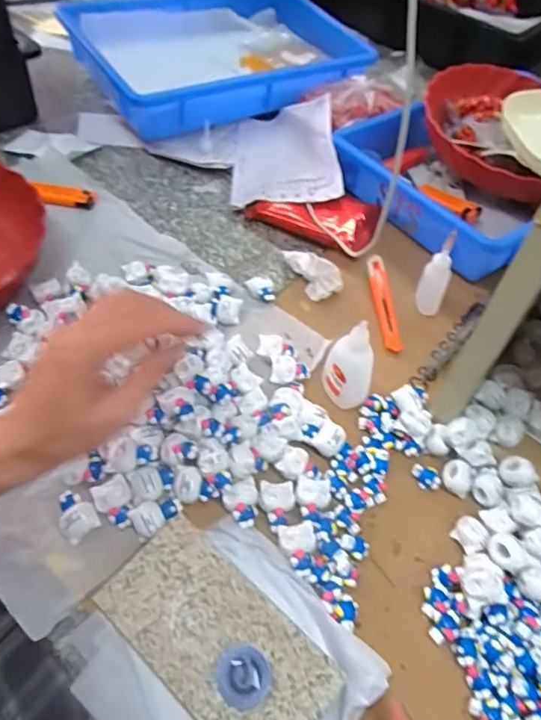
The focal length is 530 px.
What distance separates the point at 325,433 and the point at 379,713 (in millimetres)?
182

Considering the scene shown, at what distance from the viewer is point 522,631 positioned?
34.0cm

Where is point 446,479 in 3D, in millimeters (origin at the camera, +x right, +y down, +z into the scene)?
(136, 91, 405)

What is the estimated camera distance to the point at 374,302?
520 millimetres

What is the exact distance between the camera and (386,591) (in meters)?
0.364

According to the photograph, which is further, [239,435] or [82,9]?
[82,9]

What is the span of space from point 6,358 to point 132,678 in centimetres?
26.9

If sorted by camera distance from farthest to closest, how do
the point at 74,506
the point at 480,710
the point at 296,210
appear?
the point at 296,210, the point at 74,506, the point at 480,710

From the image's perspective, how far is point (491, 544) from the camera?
0.363 meters

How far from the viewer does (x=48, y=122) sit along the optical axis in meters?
0.689

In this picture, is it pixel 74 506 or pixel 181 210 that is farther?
pixel 181 210

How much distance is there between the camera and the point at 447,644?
0.345m

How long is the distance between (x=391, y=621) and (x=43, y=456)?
9.64 inches

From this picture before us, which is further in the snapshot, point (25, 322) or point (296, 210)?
point (296, 210)

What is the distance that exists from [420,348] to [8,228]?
42.6 centimetres

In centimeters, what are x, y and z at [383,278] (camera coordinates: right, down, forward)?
(11.6, -8.4, 53.6)

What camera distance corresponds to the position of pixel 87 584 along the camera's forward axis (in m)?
0.363

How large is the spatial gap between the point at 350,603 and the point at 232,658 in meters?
0.082

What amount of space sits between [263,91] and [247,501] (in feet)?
1.710

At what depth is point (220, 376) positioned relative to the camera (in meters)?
0.419

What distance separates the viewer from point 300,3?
85.3 cm

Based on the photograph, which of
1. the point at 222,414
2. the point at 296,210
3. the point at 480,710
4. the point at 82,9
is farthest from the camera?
the point at 82,9

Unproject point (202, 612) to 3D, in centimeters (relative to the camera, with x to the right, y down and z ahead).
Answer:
(-4.2, 15.8, 34.1)
